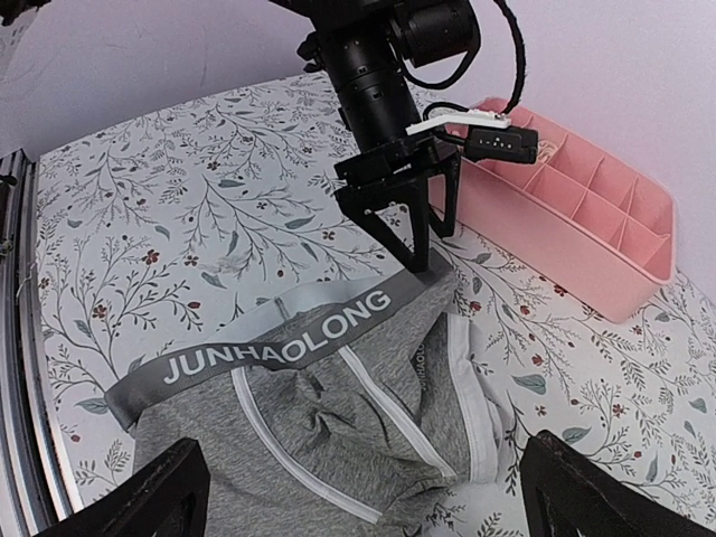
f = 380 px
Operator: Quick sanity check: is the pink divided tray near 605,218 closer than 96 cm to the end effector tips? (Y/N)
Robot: Y
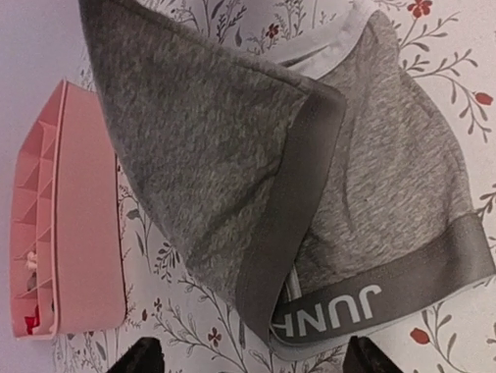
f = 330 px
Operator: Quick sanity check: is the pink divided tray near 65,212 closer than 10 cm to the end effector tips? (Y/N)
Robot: N
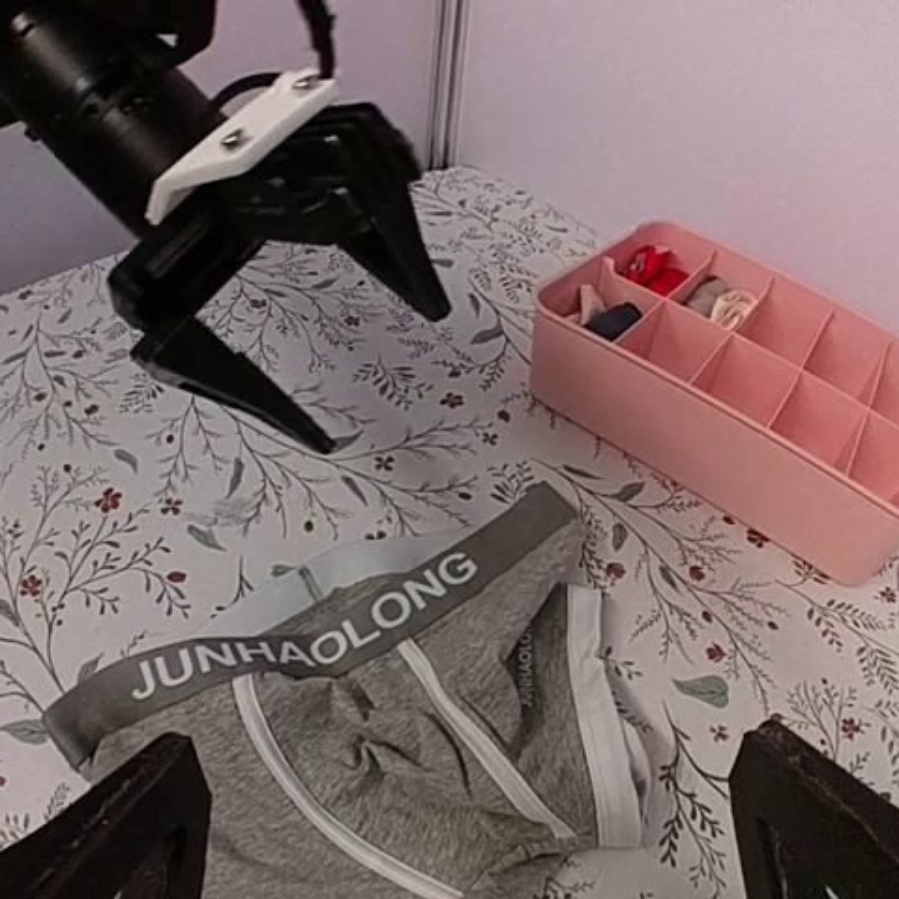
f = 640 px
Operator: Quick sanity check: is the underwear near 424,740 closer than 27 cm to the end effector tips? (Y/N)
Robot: Y
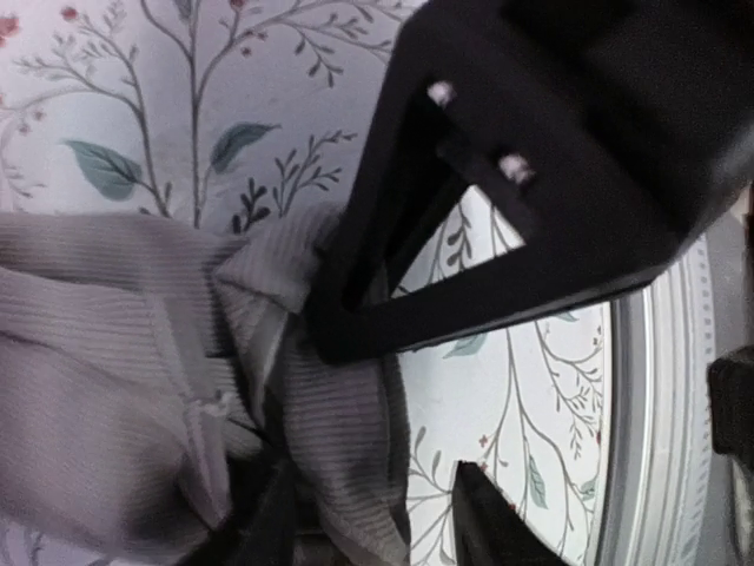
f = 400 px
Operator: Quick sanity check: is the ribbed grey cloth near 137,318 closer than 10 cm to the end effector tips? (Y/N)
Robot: Y
